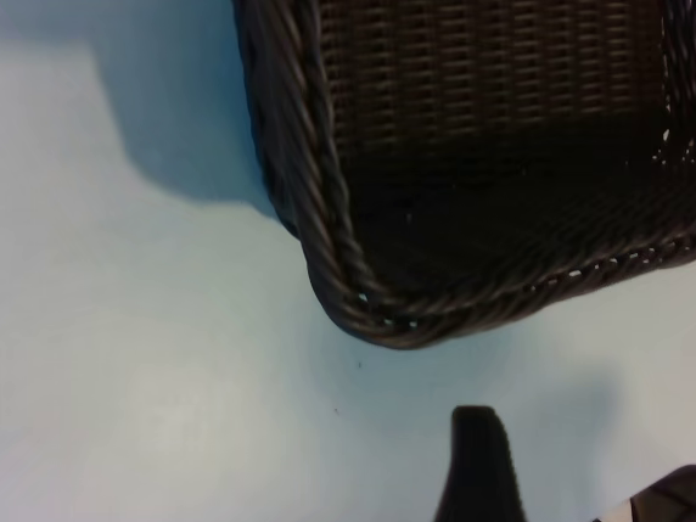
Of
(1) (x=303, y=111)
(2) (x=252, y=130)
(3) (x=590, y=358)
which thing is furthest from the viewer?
(3) (x=590, y=358)

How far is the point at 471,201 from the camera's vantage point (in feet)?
0.917

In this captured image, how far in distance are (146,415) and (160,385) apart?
0.013 meters

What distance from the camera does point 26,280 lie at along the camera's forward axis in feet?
0.727

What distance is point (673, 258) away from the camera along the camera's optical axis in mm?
236

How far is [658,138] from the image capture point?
0.320 metres

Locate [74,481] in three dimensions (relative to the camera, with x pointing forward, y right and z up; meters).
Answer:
(0.243, -0.102, -0.082)

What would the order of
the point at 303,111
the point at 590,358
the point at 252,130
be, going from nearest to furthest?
the point at 303,111
the point at 252,130
the point at 590,358

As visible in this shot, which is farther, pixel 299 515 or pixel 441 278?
pixel 299 515

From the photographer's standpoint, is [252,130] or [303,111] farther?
[252,130]

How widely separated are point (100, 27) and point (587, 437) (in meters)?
0.310

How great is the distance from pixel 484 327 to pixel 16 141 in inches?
6.59

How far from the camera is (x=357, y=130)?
0.260 meters

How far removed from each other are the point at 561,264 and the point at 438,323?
5.4 centimetres

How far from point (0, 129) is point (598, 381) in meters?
0.304

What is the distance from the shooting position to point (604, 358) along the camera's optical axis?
0.343m

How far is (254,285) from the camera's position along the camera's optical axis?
0.264 meters

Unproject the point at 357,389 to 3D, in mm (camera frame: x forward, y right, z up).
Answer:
(295, 4, -60)

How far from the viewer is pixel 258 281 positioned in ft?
0.865

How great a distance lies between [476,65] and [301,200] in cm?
13.8

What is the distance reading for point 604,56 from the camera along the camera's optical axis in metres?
0.303

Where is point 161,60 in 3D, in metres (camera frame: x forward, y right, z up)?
(0.229, -0.068, 0.073)

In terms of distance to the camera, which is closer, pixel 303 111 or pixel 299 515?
pixel 303 111
